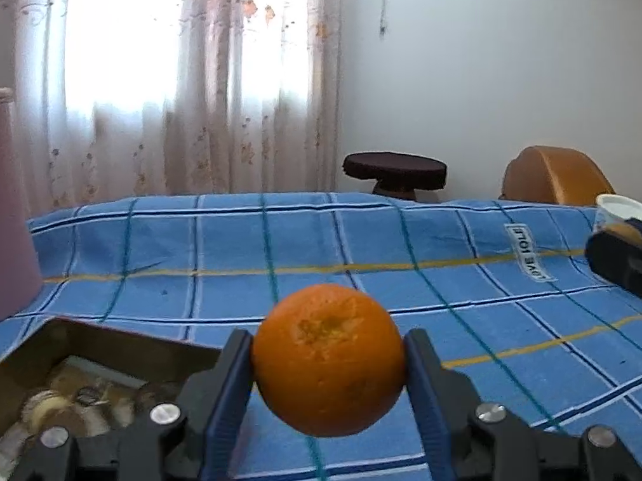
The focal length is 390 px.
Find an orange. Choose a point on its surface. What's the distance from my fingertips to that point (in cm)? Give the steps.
Where the fingertips would meet: at (327, 342), depth ≈ 13.1 cm
Orange: at (326, 355), depth ≈ 9.8 cm
Ahead = object depth − fingertip depth = 9.8 − 13.1 = -3.3 cm
Right of the fingertips ≈ 0.0 cm
Down from the fingertips ≈ -0.5 cm
Total distance = √(ahead² + right² + down²) = √((-3.3)² + 0.0² + (-0.5)²) = 3.3 cm
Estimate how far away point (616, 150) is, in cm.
202.7
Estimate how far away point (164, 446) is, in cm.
6.7
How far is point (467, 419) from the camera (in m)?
0.07
